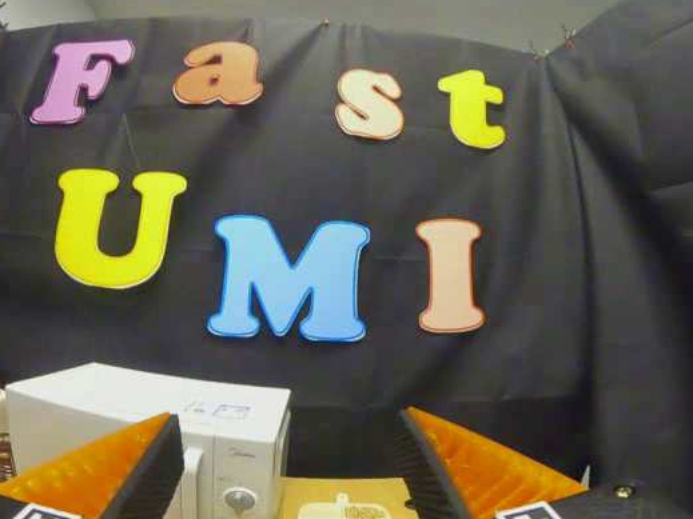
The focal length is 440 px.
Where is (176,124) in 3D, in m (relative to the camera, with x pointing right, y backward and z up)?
(-0.425, -0.970, 0.391)

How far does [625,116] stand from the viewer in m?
0.855

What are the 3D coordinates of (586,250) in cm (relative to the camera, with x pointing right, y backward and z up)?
(64.3, -100.7, 2.0)

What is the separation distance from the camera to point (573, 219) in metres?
1.049

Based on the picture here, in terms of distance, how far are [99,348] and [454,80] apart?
126.7 centimetres

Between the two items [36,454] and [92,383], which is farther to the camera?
[92,383]

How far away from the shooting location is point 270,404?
25.61 inches

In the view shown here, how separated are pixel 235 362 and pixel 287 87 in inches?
31.67

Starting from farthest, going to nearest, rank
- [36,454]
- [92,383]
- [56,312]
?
[56,312] > [92,383] > [36,454]

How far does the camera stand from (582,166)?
3.391 feet

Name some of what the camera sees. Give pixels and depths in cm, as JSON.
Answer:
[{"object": "microwave oven", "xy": [242, 459], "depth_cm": 47.5}]

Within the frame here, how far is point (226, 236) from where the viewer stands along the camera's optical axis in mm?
941

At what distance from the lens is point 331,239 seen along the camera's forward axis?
0.986 m

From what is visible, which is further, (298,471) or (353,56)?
(353,56)

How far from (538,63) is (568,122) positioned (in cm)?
29.8

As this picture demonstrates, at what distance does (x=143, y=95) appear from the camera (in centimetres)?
98.2

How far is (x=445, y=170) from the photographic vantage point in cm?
106.7

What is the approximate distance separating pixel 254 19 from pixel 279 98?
36.3 cm
